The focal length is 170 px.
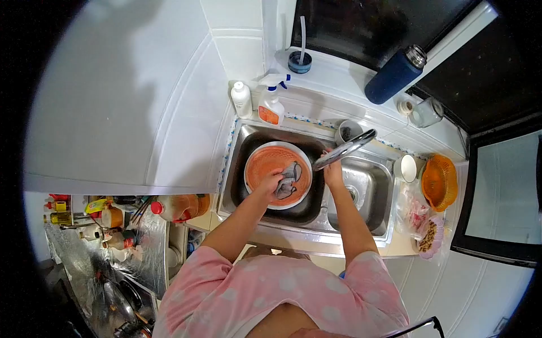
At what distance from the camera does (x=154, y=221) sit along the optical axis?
2.000 ft

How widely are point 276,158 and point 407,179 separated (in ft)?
2.075

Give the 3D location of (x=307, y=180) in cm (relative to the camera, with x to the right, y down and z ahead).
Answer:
(9.1, 2.5, 77.5)

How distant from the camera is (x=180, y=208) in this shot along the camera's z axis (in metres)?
0.447

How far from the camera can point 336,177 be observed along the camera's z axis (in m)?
0.531

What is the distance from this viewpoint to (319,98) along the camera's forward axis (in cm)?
53.9

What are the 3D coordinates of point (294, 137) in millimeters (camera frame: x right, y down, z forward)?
(33, -166, 753)

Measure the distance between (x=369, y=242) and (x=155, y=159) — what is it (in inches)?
20.82

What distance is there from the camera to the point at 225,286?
0.810 feet

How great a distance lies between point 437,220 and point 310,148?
0.820 m

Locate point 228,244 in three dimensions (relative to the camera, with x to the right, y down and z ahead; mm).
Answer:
(-153, 185, 410)

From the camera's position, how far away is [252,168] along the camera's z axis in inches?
29.83

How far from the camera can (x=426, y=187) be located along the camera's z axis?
0.671m

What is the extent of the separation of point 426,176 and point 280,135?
0.779m

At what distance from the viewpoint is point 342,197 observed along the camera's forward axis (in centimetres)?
49.7

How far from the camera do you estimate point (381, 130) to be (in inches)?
25.87

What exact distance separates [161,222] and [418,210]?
1212 millimetres

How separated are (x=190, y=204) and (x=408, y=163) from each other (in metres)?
0.904
